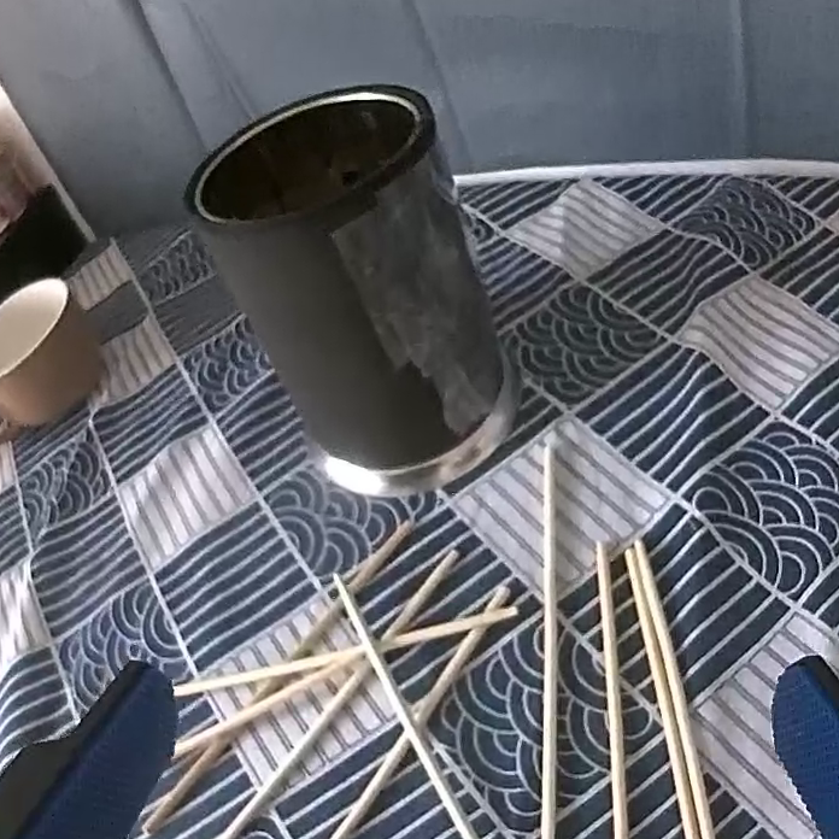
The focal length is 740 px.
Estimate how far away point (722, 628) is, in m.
0.29
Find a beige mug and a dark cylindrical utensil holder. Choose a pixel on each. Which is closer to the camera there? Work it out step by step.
Beige mug: pixel (34, 362), depth ≈ 42.9 cm
Dark cylindrical utensil holder: pixel (329, 226), depth ≈ 25.4 cm
Depths: 25.4 < 42.9
Closer: dark cylindrical utensil holder
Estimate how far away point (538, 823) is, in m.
0.26
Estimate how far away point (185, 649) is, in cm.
34.4
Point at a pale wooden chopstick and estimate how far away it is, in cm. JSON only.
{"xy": [469, 645], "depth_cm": 31.0}
